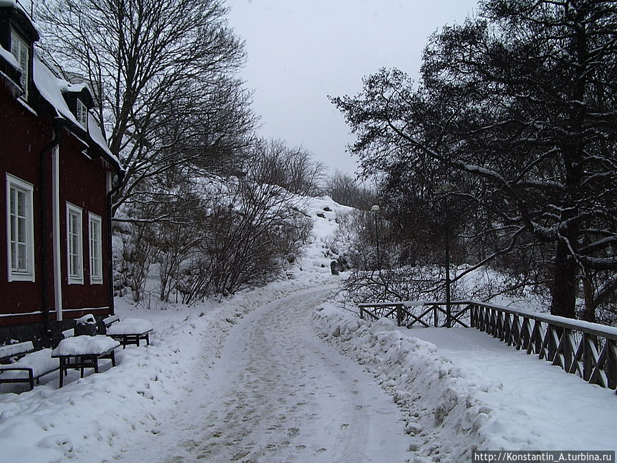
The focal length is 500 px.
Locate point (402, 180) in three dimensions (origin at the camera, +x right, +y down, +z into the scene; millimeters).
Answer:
(2641, -1421, 14008)

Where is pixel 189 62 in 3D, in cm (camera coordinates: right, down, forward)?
(-447, -634, 1881)

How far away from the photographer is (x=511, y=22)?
13.0m

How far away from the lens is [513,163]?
12539mm

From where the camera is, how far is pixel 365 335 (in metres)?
12.0

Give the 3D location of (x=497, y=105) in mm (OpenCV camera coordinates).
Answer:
(4940, -3299, 13078)

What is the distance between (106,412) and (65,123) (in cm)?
684

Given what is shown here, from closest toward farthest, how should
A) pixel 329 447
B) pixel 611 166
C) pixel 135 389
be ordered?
pixel 329 447, pixel 135 389, pixel 611 166

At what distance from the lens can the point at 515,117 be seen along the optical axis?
40.8 feet

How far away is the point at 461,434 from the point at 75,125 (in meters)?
10.0

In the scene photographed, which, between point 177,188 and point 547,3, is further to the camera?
point 177,188

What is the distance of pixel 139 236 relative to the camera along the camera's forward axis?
71.6 ft

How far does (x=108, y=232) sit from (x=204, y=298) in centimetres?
839

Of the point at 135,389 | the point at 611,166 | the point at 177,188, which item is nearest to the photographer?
the point at 135,389

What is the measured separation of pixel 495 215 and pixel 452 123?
270cm

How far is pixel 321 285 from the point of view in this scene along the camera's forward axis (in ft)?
119

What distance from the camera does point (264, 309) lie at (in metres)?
22.3

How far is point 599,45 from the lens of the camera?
39.2 feet

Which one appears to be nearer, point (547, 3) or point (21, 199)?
point (21, 199)

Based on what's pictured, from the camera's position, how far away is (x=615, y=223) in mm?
12023

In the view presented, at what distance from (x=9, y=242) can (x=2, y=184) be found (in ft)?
3.27

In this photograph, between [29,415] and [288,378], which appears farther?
[288,378]

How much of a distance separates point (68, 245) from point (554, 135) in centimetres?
1167
